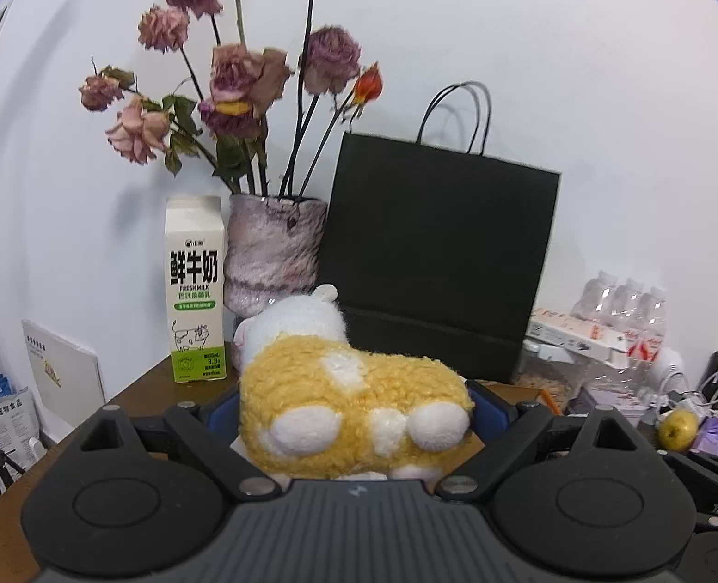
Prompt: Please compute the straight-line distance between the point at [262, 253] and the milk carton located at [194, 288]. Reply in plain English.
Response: Around 92 mm.

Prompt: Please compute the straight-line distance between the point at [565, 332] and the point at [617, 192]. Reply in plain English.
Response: Around 255 mm.

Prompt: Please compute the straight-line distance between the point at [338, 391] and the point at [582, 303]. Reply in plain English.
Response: Around 494 mm.

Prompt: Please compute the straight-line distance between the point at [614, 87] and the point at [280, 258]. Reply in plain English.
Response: Around 567 mm.

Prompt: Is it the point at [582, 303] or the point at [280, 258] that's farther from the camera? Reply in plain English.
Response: The point at [582, 303], by depth.

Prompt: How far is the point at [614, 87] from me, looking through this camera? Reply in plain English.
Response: The point at [614, 87] sits about 357 mm away.

